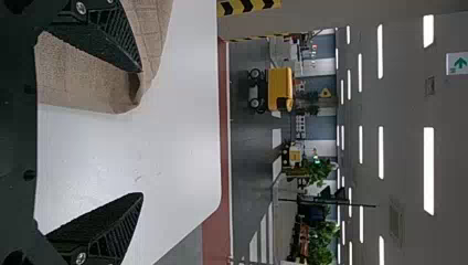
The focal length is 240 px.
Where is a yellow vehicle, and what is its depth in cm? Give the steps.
Position in the image: (270, 94)
Edges: (270, 70), (271, 111)
Apparent size = √((271 - 270)² + (111 - 70)²) = 41 px
Actual size ≈ 71.2 cm
Distance = focal length · actual size / apparent size = 240 · 71.2 / 41 = 416.8 cm
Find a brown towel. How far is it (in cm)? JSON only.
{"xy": [83, 84], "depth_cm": 25.5}
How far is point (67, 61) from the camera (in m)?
0.239
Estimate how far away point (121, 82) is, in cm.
30.6
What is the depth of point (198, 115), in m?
0.523
